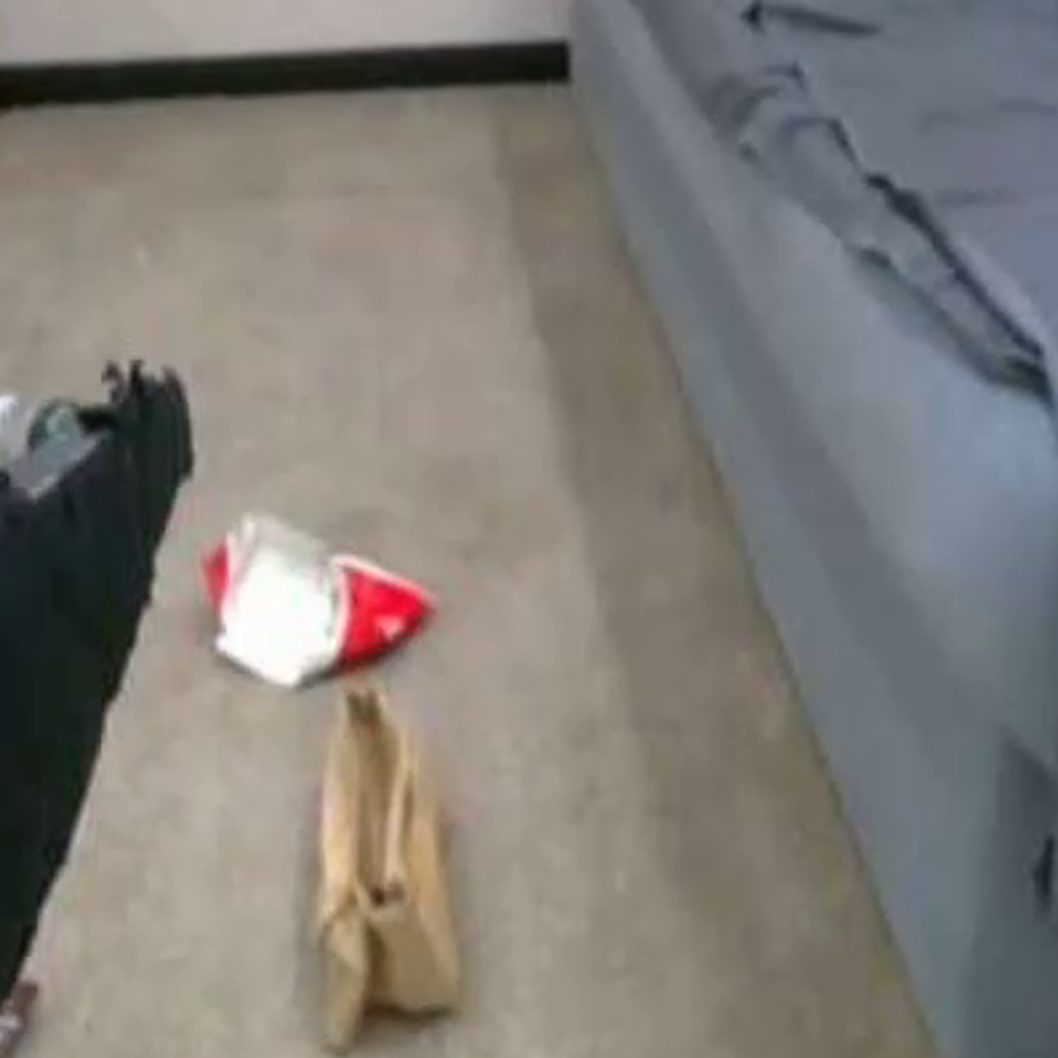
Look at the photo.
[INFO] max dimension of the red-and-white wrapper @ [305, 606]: 15 cm
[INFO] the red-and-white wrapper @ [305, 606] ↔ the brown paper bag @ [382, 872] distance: 23 cm
